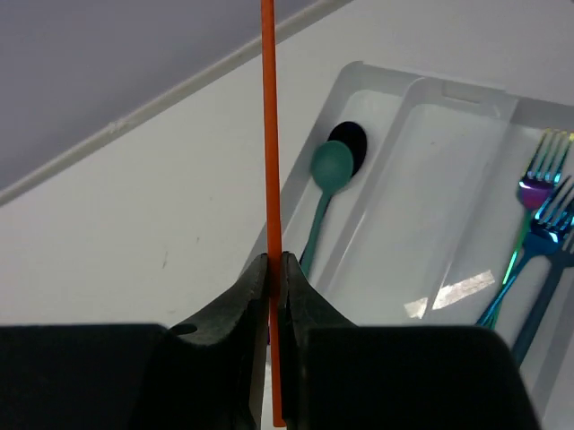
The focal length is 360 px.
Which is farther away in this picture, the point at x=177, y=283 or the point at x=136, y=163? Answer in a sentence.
The point at x=136, y=163 lies farther out.
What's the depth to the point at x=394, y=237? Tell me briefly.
0.292 m or so.
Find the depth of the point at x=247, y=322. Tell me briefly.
0.080 m or so.
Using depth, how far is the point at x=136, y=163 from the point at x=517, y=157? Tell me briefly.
approx 0.401 m
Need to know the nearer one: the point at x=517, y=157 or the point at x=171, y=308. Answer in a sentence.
The nearer one is the point at x=517, y=157.
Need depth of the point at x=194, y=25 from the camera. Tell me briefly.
0.394 m.
